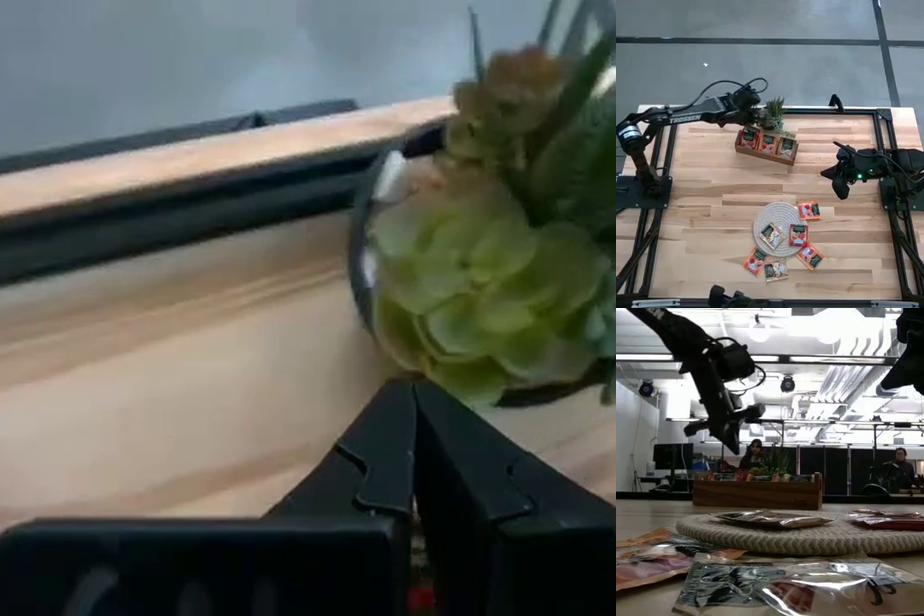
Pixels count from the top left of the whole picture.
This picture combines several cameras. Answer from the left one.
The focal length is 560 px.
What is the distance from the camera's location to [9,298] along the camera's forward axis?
0.711ft

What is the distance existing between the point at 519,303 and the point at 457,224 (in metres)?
0.029

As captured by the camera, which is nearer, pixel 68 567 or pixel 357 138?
pixel 68 567

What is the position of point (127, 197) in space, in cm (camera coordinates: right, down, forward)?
(-6.5, -4.0, 21.1)

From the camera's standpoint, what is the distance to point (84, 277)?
0.724 ft

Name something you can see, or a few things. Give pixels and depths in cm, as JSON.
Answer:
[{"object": "small potted succulent", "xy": [536, 257], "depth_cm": 15.0}]

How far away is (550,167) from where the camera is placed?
142 millimetres

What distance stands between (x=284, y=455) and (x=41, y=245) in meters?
0.116

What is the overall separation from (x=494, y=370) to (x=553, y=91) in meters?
0.075

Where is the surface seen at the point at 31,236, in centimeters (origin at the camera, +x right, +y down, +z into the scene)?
(-9.7, -2.5, 20.8)

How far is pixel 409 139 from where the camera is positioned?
0.185 m

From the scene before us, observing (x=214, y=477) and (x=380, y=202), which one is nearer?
(x=380, y=202)

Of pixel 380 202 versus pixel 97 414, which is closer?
pixel 380 202

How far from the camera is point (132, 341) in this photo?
0.217m

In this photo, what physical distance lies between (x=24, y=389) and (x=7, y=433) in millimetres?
16

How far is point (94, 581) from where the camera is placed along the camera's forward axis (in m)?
0.036

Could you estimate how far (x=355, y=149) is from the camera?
22.6 centimetres

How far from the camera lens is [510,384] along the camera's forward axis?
16.3cm
